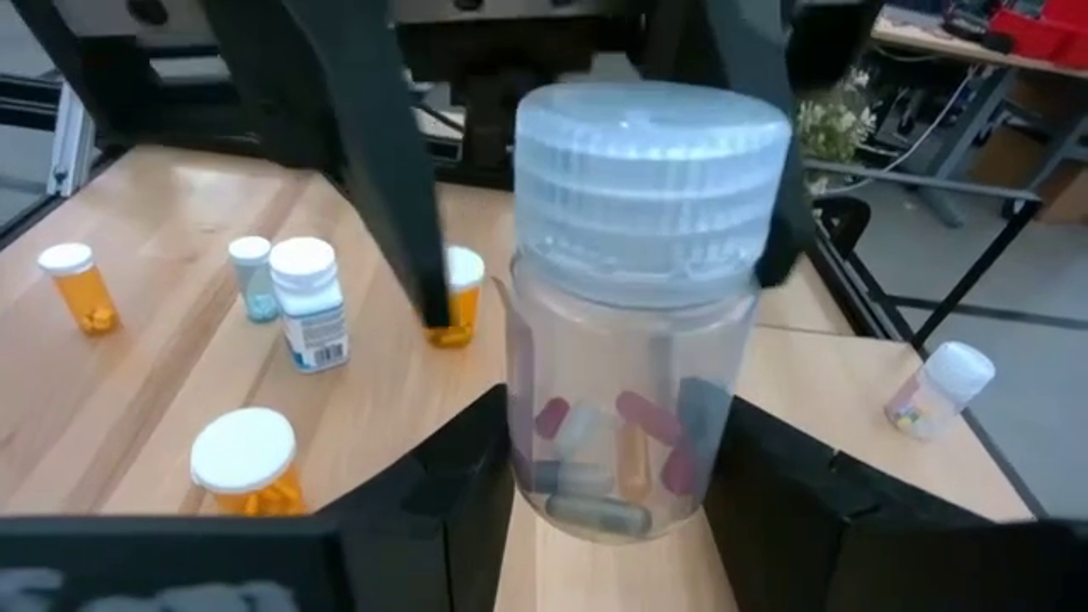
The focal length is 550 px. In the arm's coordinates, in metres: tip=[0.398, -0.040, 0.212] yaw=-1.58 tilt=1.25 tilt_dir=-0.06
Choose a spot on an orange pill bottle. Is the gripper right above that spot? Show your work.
Orange pill bottle: pixel (243, 468)
Spot straight below the gripper: (599, 400)
Offset right in the image ≈ -0.131 m
Offset up in the image ≈ 0.077 m, after correcting for the viewing angle (in raw pixels, the point is below the landing spot)
Image right, in the arm's axes = (cos(yaw), sin(yaw)) = (cos(-1.58), sin(-1.58)) = (-0.009, -1.000)
Image up, in the arm's axes = (-sin(yaw), cos(yaw)) = (1.000, -0.009)
Move = offset right * image right + offset up * image up = -0.131 * (-0.009, -1.000) + 0.077 * (1.000, -0.009) = (0.078, 0.130) m
Target = tip + move = (0.398, -0.040) + (0.078, 0.130) = (0.476, 0.090) m
Distance to move = sqrt(0.078^2 + 0.130^2) = 0.152 m
Lined up (within 0.02 m)? 0.152 >= 0.02, so no
